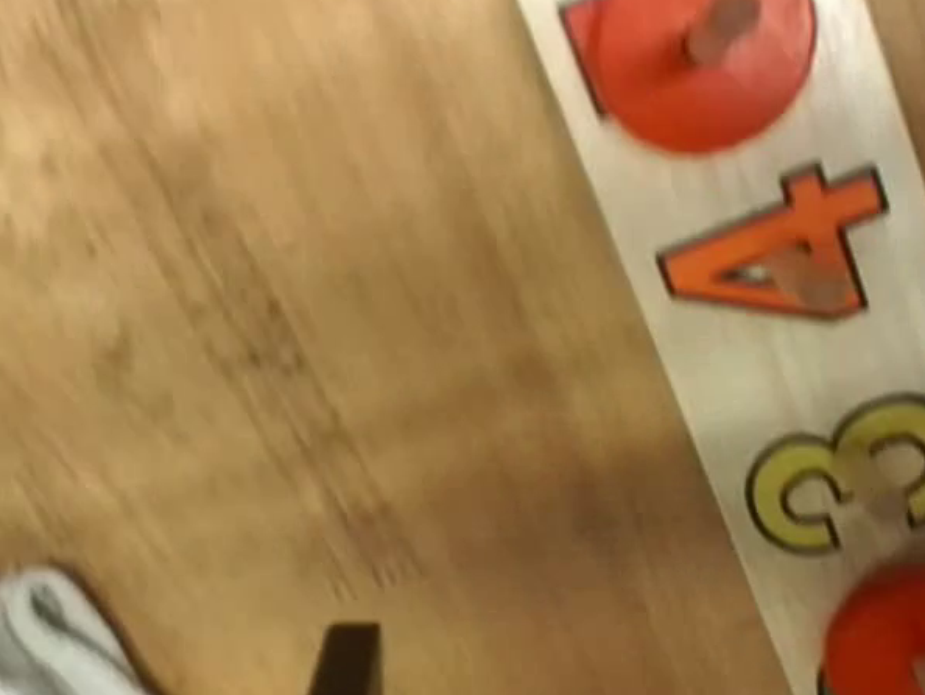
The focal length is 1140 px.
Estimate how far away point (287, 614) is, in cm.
25.6
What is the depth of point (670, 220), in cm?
21.6
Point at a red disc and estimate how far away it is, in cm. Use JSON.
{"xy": [690, 108], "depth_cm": 20.5}
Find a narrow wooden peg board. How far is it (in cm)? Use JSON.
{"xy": [773, 229], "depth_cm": 21.3}
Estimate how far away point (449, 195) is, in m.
0.22
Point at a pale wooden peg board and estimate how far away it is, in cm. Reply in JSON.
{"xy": [773, 373], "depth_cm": 22.2}
